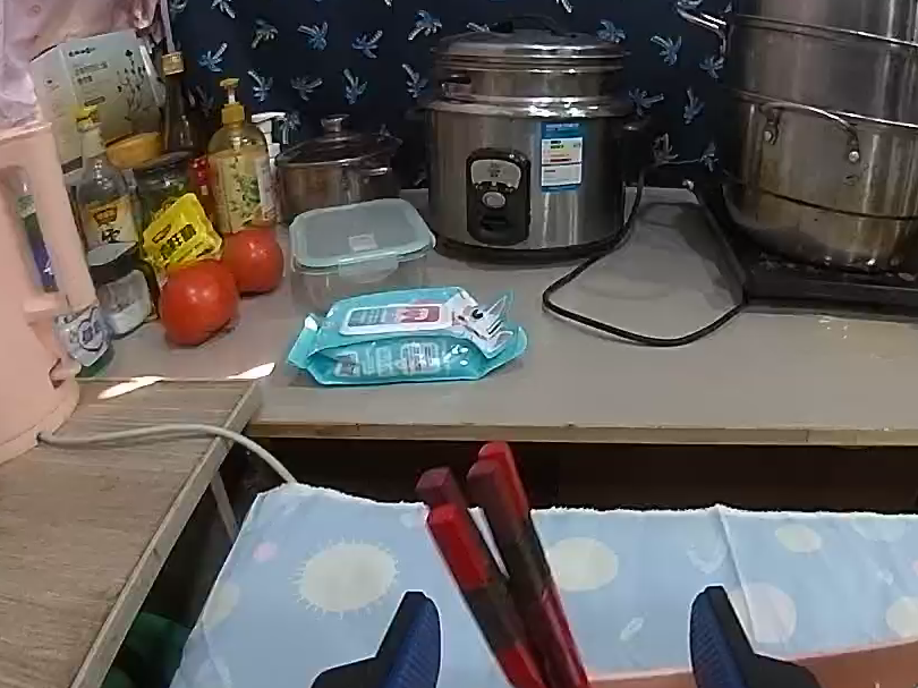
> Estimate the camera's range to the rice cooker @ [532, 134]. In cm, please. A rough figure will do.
70 cm
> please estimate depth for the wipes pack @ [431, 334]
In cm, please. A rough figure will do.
57 cm
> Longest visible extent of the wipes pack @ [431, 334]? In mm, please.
202 mm
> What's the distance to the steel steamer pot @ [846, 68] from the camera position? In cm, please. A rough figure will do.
58 cm
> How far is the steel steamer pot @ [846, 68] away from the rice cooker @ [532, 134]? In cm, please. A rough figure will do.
33 cm
